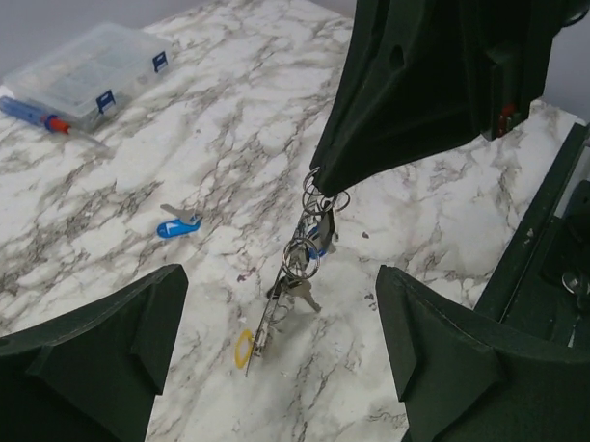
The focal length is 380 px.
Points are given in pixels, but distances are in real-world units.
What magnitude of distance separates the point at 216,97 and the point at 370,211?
0.994 ft

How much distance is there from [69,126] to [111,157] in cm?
7.7

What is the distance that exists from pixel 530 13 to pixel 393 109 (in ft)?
0.189

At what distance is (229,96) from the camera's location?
589mm

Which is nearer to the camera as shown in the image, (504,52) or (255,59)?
(504,52)

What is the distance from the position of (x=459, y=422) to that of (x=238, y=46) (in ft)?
2.350

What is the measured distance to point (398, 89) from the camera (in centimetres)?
15.2

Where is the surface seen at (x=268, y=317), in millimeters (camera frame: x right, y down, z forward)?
(-26, 93, 363)

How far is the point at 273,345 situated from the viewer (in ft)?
1.165

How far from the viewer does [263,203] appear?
461 mm

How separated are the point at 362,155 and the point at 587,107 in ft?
2.199

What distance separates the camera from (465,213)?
47.6 centimetres

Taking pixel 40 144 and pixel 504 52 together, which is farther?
pixel 40 144

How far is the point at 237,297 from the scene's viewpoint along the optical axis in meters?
0.383

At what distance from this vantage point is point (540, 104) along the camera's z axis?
64.1 centimetres

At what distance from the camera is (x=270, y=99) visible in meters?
0.591

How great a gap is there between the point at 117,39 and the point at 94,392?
0.646 metres

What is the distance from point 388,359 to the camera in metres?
0.355

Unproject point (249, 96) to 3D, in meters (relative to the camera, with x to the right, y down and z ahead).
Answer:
(-0.072, -0.194, 0.593)

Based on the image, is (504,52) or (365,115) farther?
(365,115)

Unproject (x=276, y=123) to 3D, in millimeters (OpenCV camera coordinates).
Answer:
(-28, -142, 556)

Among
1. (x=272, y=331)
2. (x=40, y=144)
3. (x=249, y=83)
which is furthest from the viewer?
(x=249, y=83)

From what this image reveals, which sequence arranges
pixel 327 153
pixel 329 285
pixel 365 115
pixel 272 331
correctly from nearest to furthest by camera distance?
pixel 365 115 → pixel 327 153 → pixel 272 331 → pixel 329 285
